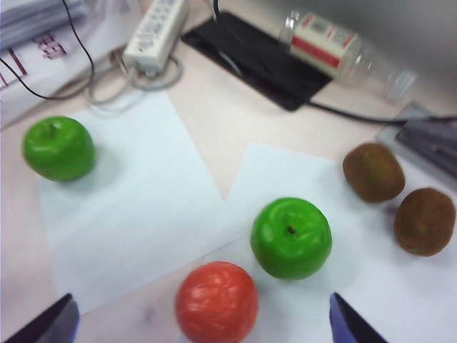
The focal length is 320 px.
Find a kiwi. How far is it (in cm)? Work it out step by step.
Location: (425, 214)
Opposite edges: (416, 253), (433, 188)
Size in pixels = √((433 − 416)² + (253 − 188)²) = 67 px
Real size ≈ 6.9 cm
Depth = focal length × real size / size in pixels = 320 × 6.9 / 67 = 33.0 cm
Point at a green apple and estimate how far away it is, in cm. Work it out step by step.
Location: (58, 146)
Opposite edges: (43, 119), (73, 178)
Size in pixels = √((73 − 43)² + (178 − 119)²) = 66 px
Real size ≈ 8.1 cm
Depth = focal length × real size / size in pixels = 320 × 8.1 / 66 = 39.3 cm
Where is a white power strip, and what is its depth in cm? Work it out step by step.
Location: (146, 53)
Opposite edges: (139, 25), (174, 40)
Size in pixels = √((174 − 139)² + (40 − 25)²) = 38 px
Real size ≈ 6.1 cm
Depth = focal length × real size / size in pixels = 320 × 6.1 / 38 = 51.4 cm
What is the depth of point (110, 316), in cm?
34.0
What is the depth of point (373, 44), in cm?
48.1
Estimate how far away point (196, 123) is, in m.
0.476
